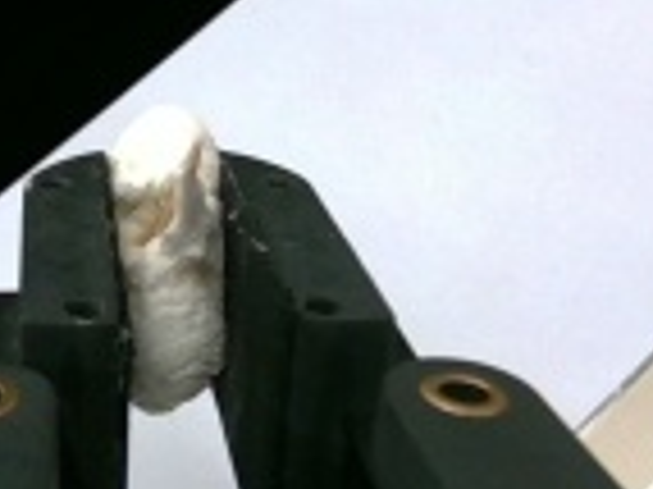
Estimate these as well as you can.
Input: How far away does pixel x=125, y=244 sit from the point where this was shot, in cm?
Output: That's 11 cm.
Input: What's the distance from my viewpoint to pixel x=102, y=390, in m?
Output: Maybe 0.08 m.
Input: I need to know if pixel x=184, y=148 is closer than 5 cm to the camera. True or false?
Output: False
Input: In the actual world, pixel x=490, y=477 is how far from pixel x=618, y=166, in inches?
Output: Looks like 10 in.
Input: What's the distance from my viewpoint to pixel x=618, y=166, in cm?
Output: Roughly 30 cm.
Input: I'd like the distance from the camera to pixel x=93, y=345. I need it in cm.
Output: That's 8 cm.
